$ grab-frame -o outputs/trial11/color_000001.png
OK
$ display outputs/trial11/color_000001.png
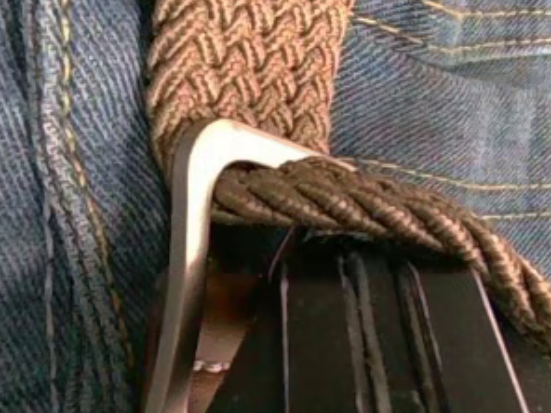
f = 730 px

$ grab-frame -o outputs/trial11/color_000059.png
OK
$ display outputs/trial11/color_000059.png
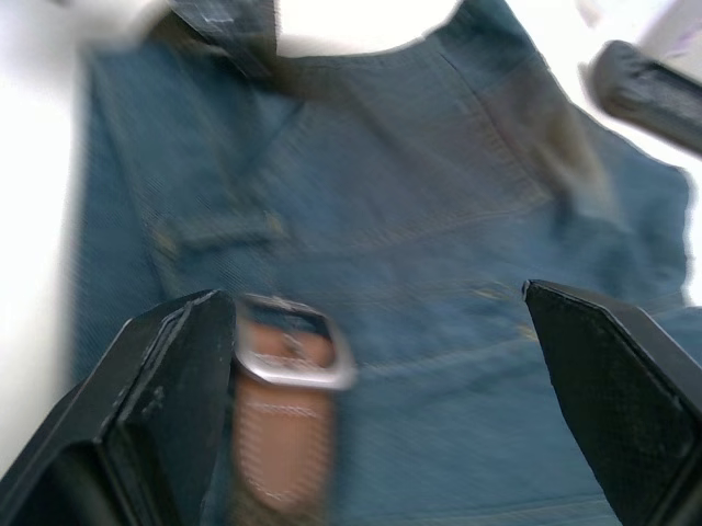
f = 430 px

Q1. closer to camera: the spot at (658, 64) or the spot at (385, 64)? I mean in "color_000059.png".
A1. The spot at (385, 64)

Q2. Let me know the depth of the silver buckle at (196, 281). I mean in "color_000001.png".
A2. 8.7cm

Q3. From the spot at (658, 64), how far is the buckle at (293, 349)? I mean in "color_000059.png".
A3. 51.3cm

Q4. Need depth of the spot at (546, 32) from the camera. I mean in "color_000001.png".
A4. 13.9cm

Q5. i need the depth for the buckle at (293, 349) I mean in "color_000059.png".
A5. 16.0cm

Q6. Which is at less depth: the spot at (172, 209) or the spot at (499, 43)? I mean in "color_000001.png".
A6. The spot at (172, 209)

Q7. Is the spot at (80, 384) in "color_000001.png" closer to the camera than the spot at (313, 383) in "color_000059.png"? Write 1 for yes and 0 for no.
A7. 1

